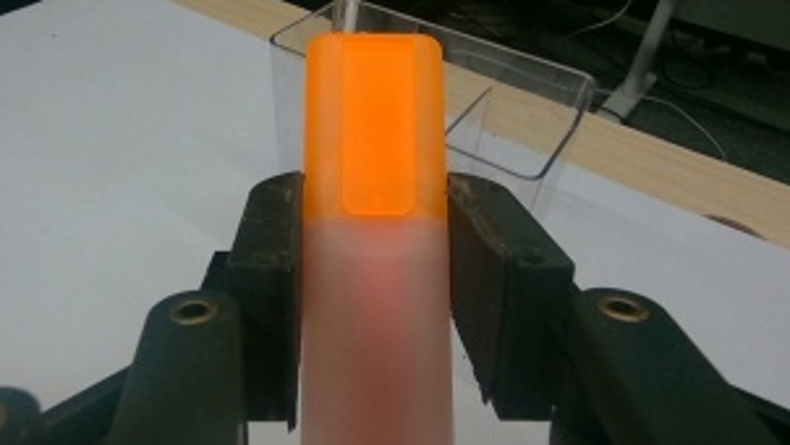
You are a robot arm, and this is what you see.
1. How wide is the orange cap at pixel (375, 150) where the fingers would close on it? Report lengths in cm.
Side to side, the width of the orange cap at pixel (375, 150) is about 2.3 centimetres.
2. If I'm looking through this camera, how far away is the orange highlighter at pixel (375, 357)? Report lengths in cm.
The orange highlighter at pixel (375, 357) appears at a camera distance of 8.4 centimetres.
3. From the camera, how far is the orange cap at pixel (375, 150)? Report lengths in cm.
In this image, the depth of the orange cap at pixel (375, 150) is roughly 9.2 centimetres.
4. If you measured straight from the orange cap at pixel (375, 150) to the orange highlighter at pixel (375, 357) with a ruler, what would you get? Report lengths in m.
The distance separating the orange cap at pixel (375, 150) and the orange highlighter at pixel (375, 357) is roughly 0.032 metres.
